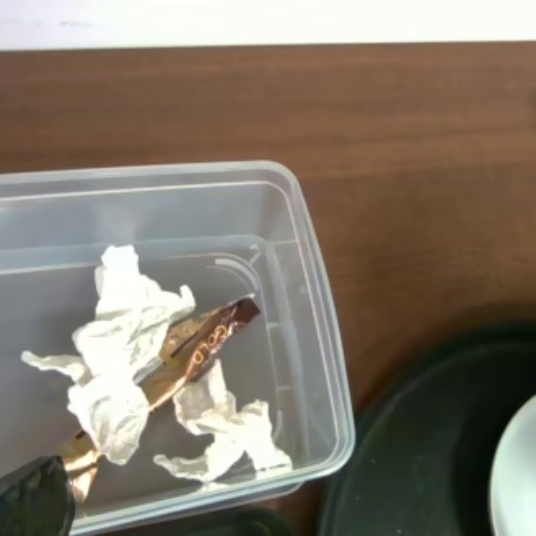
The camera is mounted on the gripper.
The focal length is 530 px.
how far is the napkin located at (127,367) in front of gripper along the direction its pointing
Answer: I'd say 20.1 cm.
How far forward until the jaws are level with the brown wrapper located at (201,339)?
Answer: About 22.9 cm along the axis.
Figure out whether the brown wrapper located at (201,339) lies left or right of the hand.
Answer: Left, judging by the image.
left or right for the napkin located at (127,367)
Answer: Should be left.
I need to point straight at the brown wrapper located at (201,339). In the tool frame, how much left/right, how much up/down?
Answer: It's 8.6 cm left and 10.8 cm down in the gripper's frame.
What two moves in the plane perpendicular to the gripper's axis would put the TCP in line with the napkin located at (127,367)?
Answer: The in-plane displacement from the gripper axis to the napkin located at (127,367) amounts to 12.5 cm left and 11.1 cm down.
